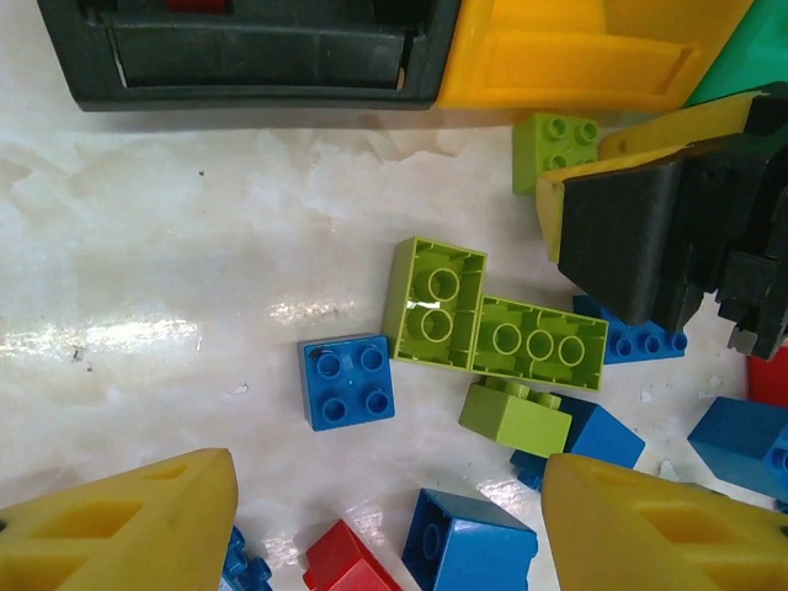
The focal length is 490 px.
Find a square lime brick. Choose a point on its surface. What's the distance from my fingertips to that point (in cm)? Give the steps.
Where the fingertips would meet: pixel (390, 476), depth: about 9.4 cm
Square lime brick: pixel (554, 145), depth: about 21.0 cm
Forward = object depth - fingertip depth = 21.0 - 9.4 = 11.6 cm
Right of the fingertips: about 7.3 cm
Down from the fingertips: about -10.1 cm
Total distance = sqrt(forward^2 + right^2 + down^2) = sqrt(11.6^2 + 7.3^2 + (-10.1)^2) = 17.0 cm
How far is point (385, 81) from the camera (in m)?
0.170
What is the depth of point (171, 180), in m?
0.181
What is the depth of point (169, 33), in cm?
14.1
